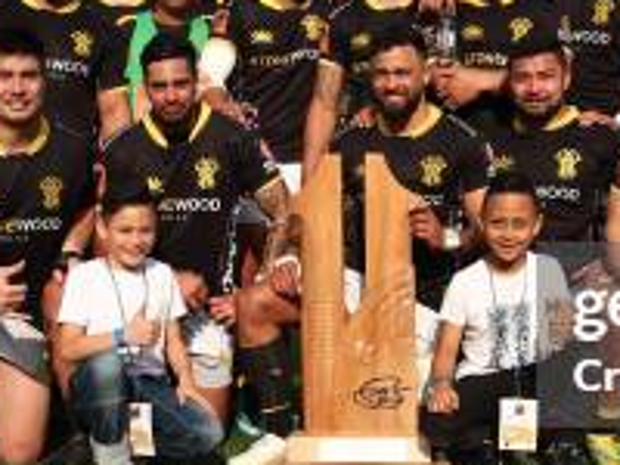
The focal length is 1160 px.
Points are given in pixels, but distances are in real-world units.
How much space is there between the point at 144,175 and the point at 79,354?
107 cm

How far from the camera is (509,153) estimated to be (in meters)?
5.84

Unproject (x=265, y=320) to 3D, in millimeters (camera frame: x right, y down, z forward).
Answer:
(-227, 449, 5990)

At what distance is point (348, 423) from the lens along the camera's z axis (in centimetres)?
533

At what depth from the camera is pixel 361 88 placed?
22.4 feet

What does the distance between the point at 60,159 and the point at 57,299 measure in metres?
0.67

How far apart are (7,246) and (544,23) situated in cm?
304

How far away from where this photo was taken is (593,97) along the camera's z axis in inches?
249

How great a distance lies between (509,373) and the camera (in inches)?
214

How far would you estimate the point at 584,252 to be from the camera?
5.64 metres

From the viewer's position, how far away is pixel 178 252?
594cm

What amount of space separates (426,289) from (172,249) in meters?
1.31

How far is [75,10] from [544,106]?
2.89 meters

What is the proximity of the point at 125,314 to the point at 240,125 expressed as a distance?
124cm

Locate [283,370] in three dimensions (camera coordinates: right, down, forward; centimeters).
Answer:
(-13, 71, 604)

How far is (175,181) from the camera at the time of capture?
5875 millimetres

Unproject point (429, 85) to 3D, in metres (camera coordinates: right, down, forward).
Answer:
(0.67, -0.83, 6.42)

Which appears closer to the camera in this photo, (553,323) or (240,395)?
(553,323)

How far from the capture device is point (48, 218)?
18.4 ft

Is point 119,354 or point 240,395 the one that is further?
point 240,395
